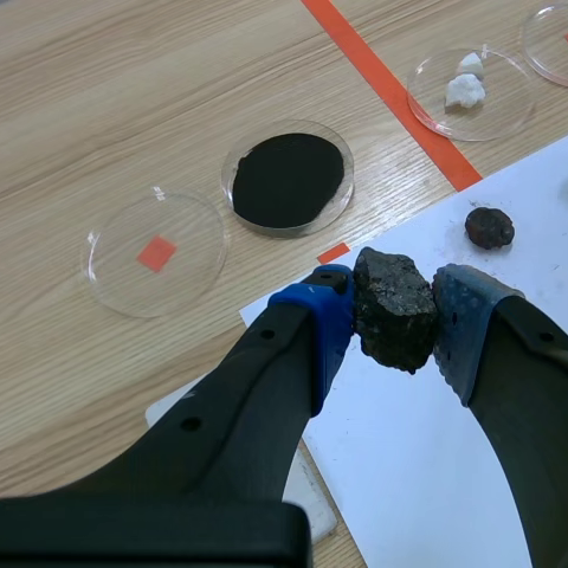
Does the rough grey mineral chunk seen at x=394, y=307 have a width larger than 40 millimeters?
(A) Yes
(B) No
B
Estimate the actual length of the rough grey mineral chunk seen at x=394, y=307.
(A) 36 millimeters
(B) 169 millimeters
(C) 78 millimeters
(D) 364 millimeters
A
